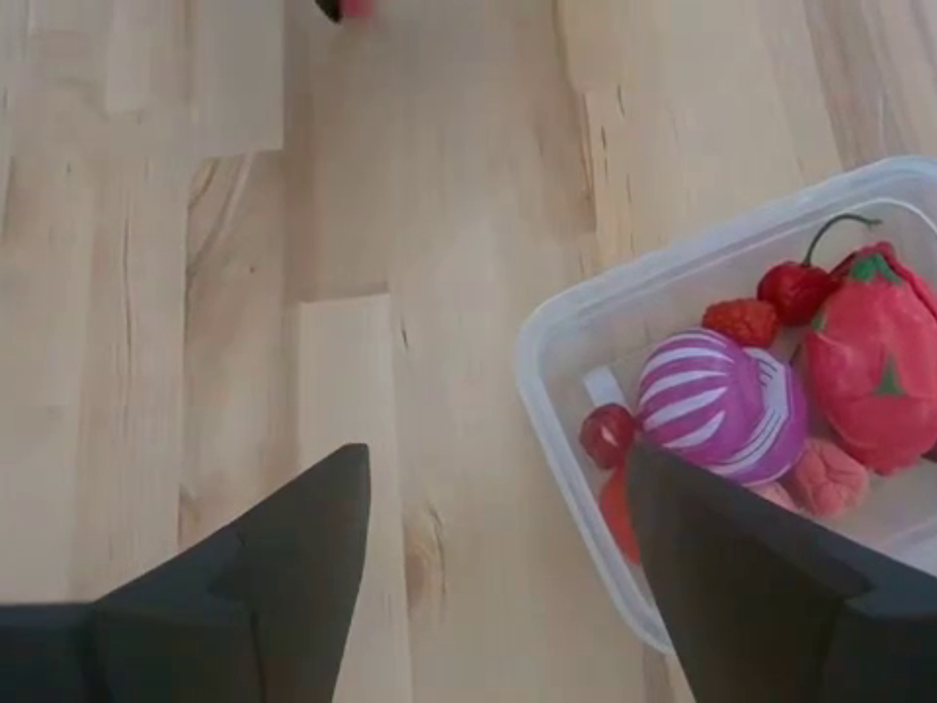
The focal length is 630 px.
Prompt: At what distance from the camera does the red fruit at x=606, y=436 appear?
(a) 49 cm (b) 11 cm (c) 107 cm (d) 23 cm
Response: d

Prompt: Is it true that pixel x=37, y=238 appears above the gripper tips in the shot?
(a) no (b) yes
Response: b

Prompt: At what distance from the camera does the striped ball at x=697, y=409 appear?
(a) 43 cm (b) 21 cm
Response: b

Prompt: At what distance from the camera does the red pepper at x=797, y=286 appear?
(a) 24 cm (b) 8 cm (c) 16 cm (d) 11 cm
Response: a

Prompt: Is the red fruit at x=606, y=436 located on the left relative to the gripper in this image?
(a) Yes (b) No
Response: b

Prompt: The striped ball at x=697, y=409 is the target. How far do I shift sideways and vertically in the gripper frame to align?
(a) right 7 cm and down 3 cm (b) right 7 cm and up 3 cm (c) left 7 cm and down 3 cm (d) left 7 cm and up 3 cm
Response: a

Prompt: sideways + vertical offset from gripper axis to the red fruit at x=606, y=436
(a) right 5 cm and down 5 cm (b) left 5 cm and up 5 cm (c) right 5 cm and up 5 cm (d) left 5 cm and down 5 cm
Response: a

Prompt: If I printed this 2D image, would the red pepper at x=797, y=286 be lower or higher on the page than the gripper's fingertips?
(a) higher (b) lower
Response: a

